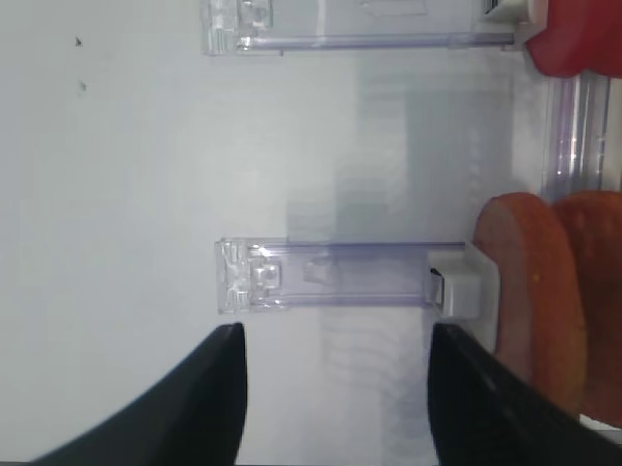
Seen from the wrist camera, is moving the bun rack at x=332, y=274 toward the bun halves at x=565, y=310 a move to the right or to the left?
right
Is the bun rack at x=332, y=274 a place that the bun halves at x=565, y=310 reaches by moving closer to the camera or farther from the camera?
farther
